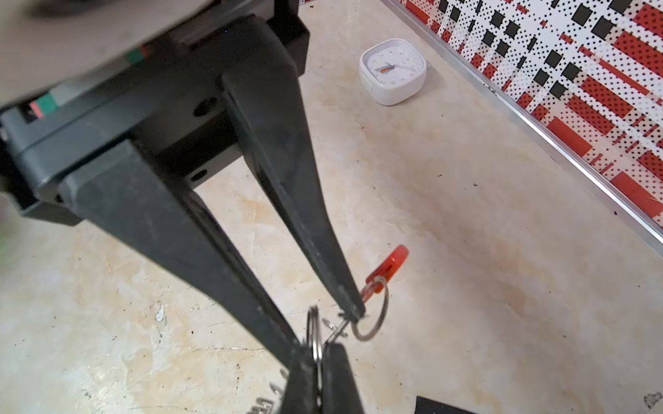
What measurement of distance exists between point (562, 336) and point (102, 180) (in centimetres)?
45.3

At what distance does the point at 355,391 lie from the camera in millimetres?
79

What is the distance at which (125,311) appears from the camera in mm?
369

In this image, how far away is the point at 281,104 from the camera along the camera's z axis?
9.6 centimetres

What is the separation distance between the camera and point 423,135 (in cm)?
51.1

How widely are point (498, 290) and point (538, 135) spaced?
27.1 centimetres

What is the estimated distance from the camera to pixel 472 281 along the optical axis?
411 mm

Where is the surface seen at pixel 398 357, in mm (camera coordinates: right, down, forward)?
(68, 143, 368)

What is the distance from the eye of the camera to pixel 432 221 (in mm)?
445

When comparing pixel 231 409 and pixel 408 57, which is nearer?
pixel 231 409

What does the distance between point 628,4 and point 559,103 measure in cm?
15.0

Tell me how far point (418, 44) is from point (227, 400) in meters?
0.586

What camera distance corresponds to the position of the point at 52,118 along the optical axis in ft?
0.274

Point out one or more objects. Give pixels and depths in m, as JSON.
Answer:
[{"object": "white alarm clock", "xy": [392, 70], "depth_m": 0.525}]

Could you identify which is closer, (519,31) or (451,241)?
(451,241)

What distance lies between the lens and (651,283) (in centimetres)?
42.6

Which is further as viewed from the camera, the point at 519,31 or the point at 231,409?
the point at 519,31

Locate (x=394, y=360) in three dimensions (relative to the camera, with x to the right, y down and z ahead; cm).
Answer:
(6.4, 14.5, 36.6)
